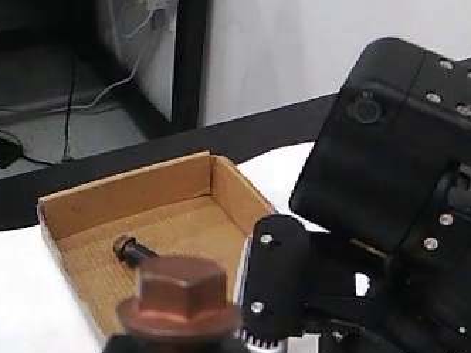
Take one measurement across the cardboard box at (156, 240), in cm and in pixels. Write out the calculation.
Real span ≈ 16.4 cm
Edges: (63, 273), (268, 202)
Span in pixels = √((268 − 63)² + (273 − 202)²) = 217 px
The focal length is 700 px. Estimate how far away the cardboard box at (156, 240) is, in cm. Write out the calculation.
Depth = focal length × real span ÷ span in pixels = 700 × 16.4 ÷ 217 = 52.9 cm
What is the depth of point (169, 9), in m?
1.592
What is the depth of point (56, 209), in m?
0.539
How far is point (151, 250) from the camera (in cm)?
54.3
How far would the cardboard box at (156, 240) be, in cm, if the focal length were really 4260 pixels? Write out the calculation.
Depth = focal length × real span ÷ span in pixels = 4260 × 16.4 ÷ 217 = 322.0 cm
